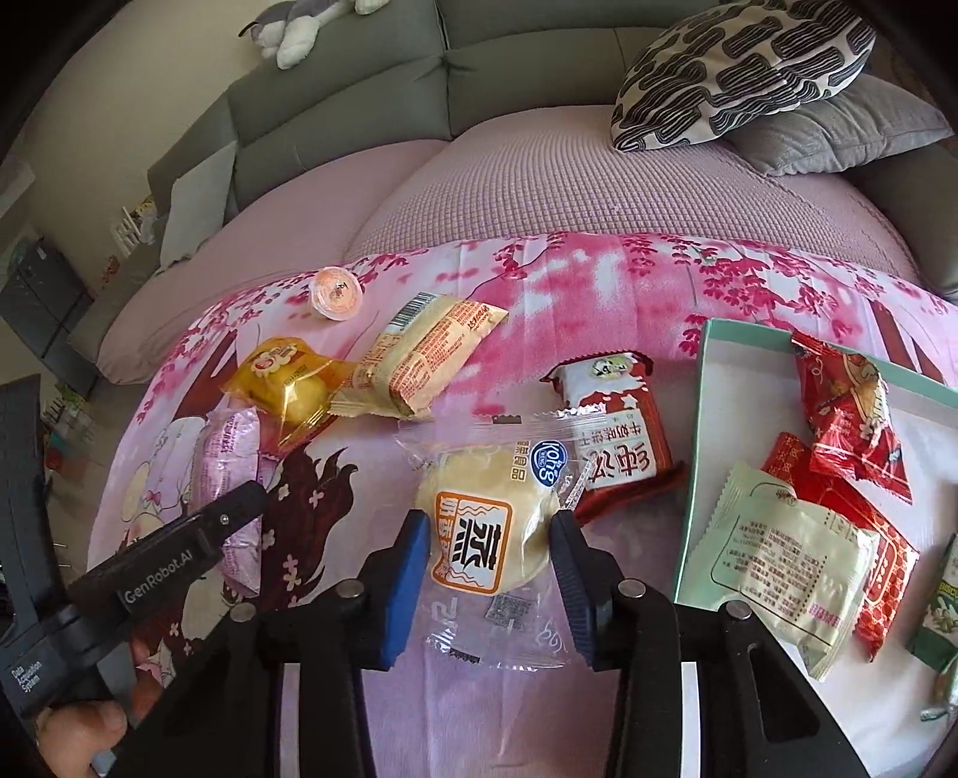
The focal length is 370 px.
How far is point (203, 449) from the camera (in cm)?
15.5
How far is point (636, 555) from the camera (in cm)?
13.8
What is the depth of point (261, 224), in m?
0.58
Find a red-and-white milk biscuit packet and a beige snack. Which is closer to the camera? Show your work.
Red-and-white milk biscuit packet: pixel (630, 452), depth ~ 14.0 cm
Beige snack: pixel (430, 339), depth ~ 18.6 cm
Comparison: 14.0 < 18.6
Closer: red-and-white milk biscuit packet
